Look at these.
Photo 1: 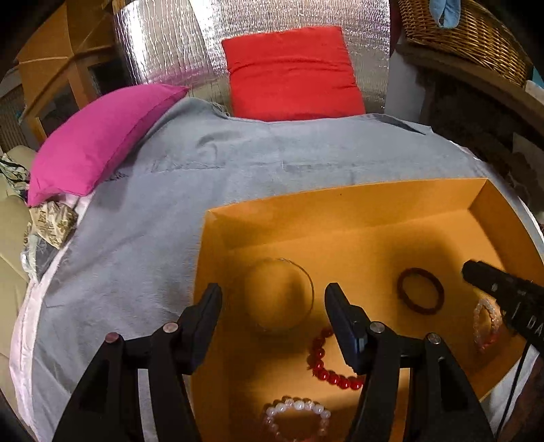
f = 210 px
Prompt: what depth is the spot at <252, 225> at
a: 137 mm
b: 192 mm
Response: b: 192 mm

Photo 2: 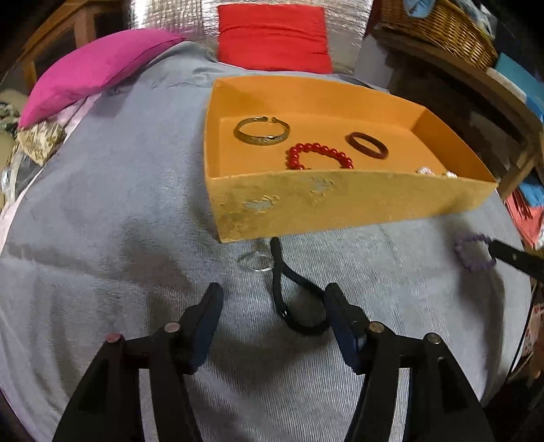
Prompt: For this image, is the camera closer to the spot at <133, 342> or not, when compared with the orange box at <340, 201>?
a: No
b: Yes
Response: b: Yes

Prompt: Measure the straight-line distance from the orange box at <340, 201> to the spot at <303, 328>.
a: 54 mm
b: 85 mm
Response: b: 85 mm

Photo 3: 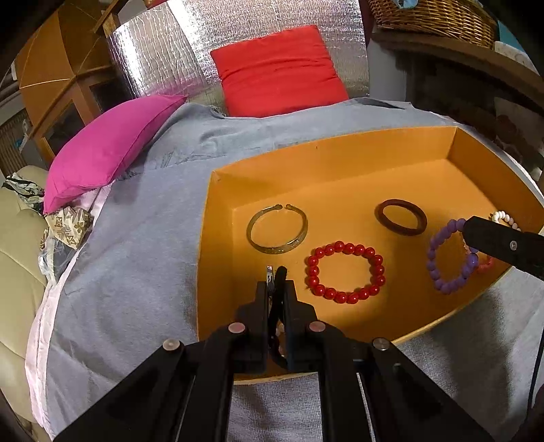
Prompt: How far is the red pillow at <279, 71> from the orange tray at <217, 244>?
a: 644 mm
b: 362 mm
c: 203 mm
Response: a: 644 mm

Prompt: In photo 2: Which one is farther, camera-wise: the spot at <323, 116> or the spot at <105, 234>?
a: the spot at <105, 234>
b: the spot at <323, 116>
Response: b: the spot at <323, 116>

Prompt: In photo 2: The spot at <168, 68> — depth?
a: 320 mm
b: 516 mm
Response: a: 320 mm

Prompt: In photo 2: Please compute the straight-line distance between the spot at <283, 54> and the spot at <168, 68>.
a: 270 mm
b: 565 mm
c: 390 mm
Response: c: 390 mm

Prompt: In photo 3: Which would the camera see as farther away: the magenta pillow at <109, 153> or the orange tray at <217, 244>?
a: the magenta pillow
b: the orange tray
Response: a: the magenta pillow

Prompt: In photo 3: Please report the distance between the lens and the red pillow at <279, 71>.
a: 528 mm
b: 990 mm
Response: a: 528 mm

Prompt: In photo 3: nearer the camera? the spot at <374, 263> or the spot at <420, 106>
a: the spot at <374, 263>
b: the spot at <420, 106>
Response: a: the spot at <374, 263>

